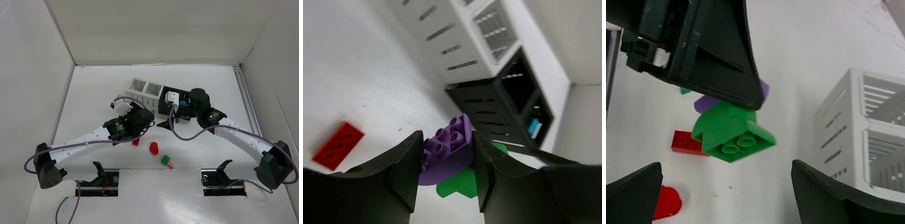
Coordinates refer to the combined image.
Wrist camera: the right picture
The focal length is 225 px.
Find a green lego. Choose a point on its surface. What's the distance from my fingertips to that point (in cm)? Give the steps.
Where the fingertips would meet: at (726, 166), depth ~ 14.9 cm
Green lego: at (733, 135), depth ~ 16.0 cm
Forward = object depth - fingertip depth = 16.0 - 14.9 = 1.1 cm
Right of the fingertips ~ 0.5 cm
Down from the fingertips ~ -2.0 cm
Total distance = sqrt(forward**2 + right**2 + down**2) = sqrt(1.1**2 + 0.5**2 + (-2.0)**2) = 2.3 cm
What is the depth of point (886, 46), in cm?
55.0
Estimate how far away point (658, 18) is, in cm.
11.4
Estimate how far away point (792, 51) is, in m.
0.508
